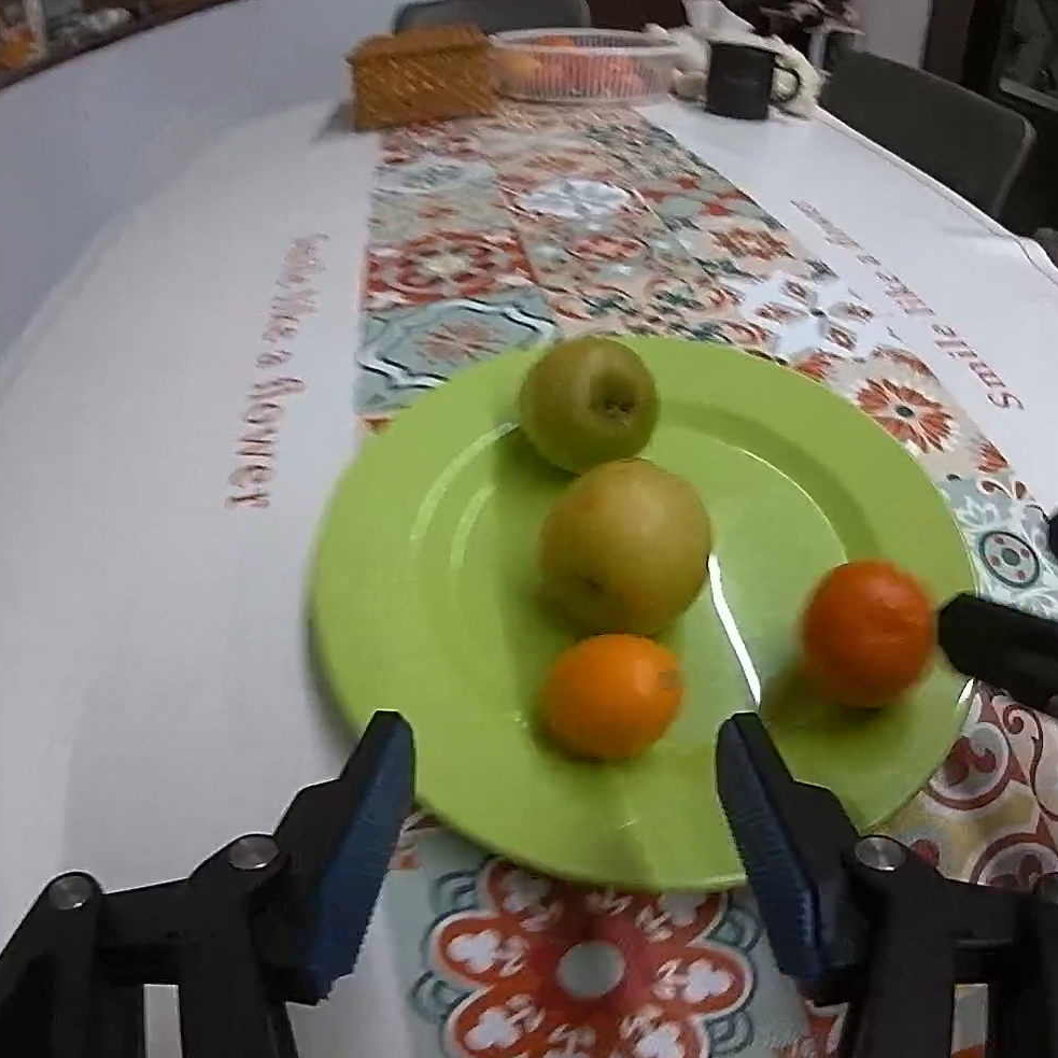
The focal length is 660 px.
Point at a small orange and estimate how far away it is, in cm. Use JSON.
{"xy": [610, 693], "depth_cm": 15.8}
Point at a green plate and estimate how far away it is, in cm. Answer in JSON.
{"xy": [400, 580], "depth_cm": 20.1}
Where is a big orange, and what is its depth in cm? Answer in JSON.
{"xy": [866, 630], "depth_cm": 15.7}
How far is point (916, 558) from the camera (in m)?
0.21
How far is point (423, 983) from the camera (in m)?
0.14
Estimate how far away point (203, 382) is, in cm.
29.8
